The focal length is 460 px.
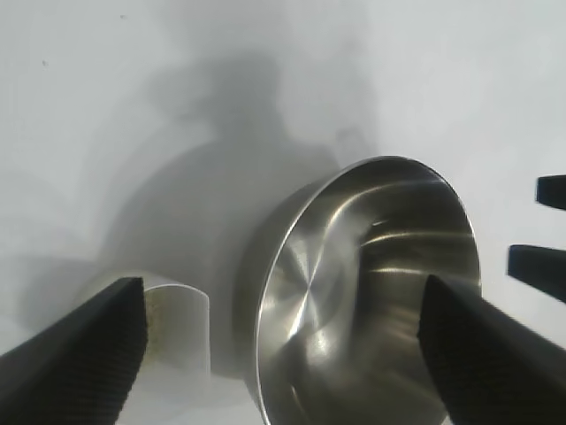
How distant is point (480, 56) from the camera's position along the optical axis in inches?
20.43

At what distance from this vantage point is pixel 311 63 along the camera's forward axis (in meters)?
0.391

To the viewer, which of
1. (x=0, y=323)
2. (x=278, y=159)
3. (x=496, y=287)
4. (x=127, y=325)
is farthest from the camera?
(x=496, y=287)

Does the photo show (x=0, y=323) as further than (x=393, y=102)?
No

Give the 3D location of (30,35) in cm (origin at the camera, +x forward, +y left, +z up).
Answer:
(26.9, 15.1, 9.6)

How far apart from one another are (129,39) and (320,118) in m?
0.165

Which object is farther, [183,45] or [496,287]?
[496,287]

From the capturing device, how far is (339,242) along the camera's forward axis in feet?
1.204

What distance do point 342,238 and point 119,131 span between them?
184 millimetres

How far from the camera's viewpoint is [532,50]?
0.583 meters

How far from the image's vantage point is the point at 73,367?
0.085 meters

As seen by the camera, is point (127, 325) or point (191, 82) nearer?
point (127, 325)

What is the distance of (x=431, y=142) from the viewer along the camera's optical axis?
0.475 meters

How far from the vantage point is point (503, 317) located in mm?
97

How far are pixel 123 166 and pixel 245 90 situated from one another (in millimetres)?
111

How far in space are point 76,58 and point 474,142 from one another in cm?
41.0

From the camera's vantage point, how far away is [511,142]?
1.820ft

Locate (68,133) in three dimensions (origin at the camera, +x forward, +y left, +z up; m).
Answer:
(0.284, 0.136, 0.042)

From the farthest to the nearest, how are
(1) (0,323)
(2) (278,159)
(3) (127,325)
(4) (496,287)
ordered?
(4) (496,287), (2) (278,159), (1) (0,323), (3) (127,325)

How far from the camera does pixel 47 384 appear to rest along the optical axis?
75mm

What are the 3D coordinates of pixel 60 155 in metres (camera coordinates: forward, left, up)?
(0.283, 0.140, 0.028)

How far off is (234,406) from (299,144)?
0.711ft

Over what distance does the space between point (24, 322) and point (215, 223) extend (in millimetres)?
135
